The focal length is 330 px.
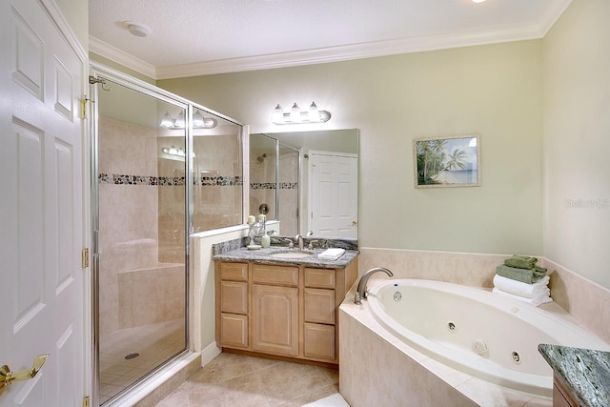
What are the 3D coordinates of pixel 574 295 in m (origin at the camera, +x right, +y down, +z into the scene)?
(1.67, 0.57, 2.07)

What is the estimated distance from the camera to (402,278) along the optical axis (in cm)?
285

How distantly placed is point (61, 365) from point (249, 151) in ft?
7.81

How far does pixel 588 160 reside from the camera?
6.31 ft

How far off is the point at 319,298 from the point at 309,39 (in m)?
2.10

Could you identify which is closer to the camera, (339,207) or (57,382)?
(57,382)

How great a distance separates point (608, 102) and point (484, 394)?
158cm

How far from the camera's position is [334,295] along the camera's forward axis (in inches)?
97.9

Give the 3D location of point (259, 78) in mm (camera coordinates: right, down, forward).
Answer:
(-439, -1210, 3229)

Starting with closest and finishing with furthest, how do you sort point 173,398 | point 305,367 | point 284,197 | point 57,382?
point 57,382, point 173,398, point 305,367, point 284,197

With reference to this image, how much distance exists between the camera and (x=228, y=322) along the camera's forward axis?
2748 millimetres

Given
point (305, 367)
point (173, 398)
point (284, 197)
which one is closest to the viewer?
point (173, 398)

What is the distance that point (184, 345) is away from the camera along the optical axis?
2.58 metres

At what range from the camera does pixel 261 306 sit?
8.71ft

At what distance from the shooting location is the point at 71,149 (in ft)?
4.42

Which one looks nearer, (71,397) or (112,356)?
(71,397)

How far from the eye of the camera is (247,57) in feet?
10.3

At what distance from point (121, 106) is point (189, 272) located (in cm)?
136

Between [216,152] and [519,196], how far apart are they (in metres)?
2.59

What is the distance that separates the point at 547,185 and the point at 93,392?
128 inches

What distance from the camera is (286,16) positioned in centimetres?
241

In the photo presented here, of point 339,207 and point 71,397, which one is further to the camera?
point 339,207

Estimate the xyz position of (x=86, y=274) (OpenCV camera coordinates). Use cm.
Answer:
(-101, 32, 153)
